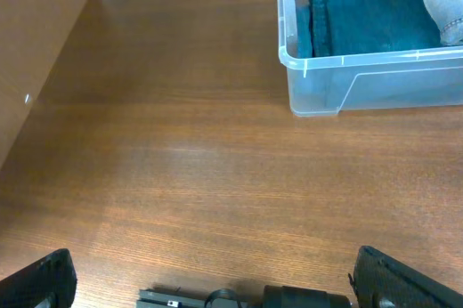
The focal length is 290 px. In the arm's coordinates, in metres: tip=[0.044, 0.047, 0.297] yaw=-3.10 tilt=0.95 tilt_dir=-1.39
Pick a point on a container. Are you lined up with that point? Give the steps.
Container: at (446, 76)
Spot straight below the gripper: (262, 298)
Error right in the image ~ 0.242 m
Error up in the image ~ 0.238 m
Image right, in the arm's axes = (cos(yaw), sin(yaw)) = (cos(-3.10), sin(-3.10)) = (-0.999, -0.042)
Image up, in the arm's axes = (-sin(yaw), cos(yaw)) = (0.042, -0.999)
Move = error right * image right + error up * image up = 0.242 * (-0.999, -0.042) + 0.238 * (0.042, -0.999) = (-0.232, -0.248) m
Goal = tip + move = (0.044, 0.047) + (-0.232, -0.248) = (-0.188, -0.201) m
Distance to move = sqrt((-0.232)**2 + (-0.248)**2) = 0.340 m
Lined up (within 0.02 m)? 0.340 >= 0.02, so no
